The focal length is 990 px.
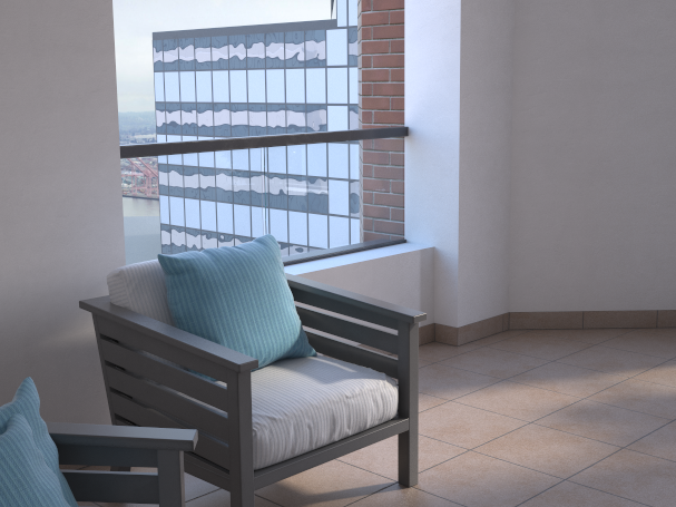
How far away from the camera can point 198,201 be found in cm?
417

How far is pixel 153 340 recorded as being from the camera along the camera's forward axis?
2962 mm

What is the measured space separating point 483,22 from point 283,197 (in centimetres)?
136

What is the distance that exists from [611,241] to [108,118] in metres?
2.95

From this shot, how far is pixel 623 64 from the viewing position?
511cm

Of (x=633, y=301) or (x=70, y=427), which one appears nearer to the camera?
(x=70, y=427)

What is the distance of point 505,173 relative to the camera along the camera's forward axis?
5153 mm

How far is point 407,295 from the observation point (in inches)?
194

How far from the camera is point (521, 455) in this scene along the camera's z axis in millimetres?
3580

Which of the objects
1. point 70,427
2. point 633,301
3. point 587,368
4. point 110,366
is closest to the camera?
point 70,427

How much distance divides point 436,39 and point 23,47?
2.30m

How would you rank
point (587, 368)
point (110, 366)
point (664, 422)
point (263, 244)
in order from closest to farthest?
1. point (110, 366)
2. point (263, 244)
3. point (664, 422)
4. point (587, 368)

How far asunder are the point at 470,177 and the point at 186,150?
156 centimetres

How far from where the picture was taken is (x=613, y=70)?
5.11 metres

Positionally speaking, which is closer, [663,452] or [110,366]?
[110,366]

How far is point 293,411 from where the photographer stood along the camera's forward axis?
2.91 m

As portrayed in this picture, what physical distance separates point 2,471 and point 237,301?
1.40 metres

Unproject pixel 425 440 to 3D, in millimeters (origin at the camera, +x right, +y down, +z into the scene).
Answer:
(332, 706, 3731)

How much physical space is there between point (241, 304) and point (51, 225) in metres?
0.71

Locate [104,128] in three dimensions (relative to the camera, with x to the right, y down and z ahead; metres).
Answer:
(-0.81, -0.43, 3.40)

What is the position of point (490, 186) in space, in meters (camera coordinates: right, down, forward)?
(0.78, -0.34, 5.08)

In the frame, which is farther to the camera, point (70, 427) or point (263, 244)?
point (263, 244)

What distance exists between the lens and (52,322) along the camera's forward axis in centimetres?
334
